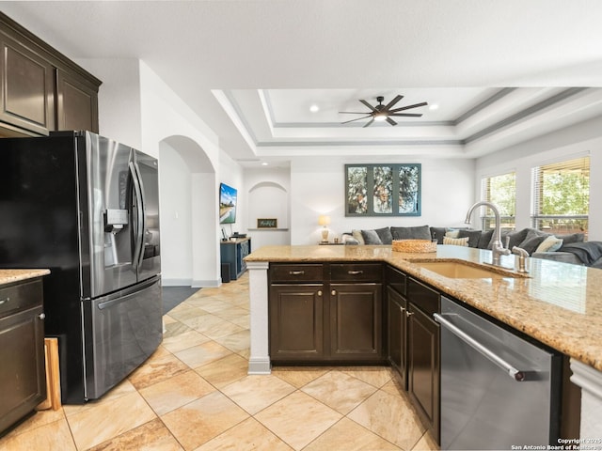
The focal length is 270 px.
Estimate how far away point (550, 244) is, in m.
3.689
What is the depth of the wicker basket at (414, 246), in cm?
227.9
